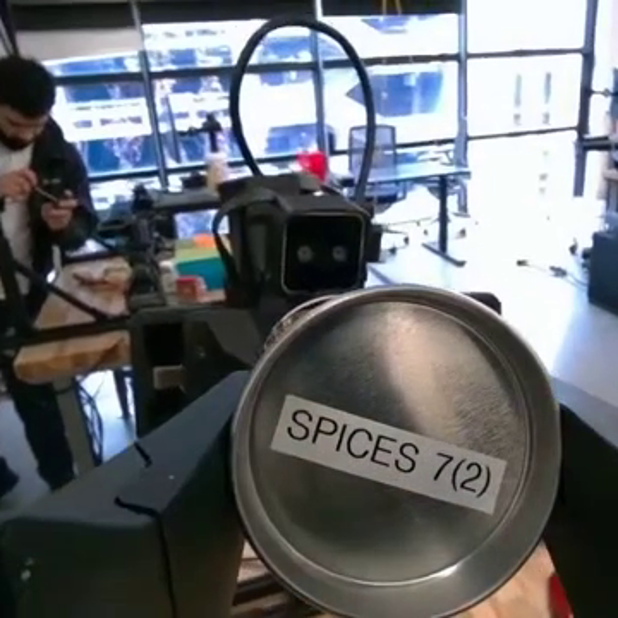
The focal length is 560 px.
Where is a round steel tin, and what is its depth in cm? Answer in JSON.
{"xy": [399, 421], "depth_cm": 8.5}
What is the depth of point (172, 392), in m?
0.242
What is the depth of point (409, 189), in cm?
519.7
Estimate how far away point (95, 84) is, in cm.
440.8
